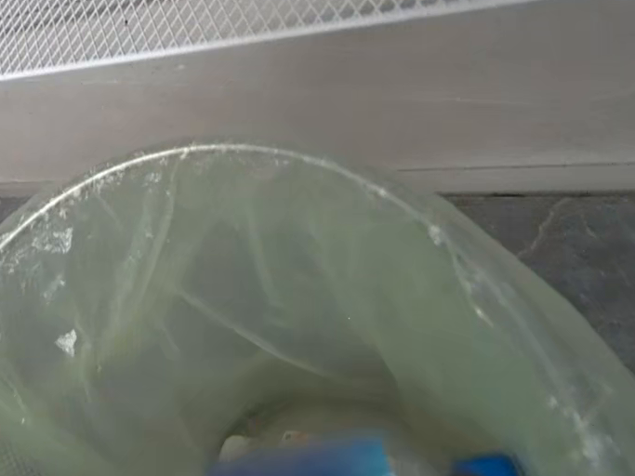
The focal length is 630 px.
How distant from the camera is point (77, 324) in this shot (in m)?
0.296

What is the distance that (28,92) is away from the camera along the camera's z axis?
52.4 centimetres

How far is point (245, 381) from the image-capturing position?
0.414 m

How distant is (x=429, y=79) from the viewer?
466 millimetres

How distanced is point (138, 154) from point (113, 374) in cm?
12.8

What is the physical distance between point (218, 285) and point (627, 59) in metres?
0.286

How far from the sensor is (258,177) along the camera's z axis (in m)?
0.253

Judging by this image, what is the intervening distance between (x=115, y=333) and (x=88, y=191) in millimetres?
83

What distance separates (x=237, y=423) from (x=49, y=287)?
21.2cm

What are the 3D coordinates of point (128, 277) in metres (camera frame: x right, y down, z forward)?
(-0.092, 0.019, 0.296)

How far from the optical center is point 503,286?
0.202 metres

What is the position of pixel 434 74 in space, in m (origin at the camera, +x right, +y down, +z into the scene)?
(0.074, -0.107, 0.461)

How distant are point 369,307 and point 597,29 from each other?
0.744 ft

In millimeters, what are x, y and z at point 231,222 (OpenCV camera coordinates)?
(-40, -6, 278)

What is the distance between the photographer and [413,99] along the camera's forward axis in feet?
1.597

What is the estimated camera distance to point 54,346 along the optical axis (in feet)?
0.960

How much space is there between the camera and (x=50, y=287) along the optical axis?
278mm
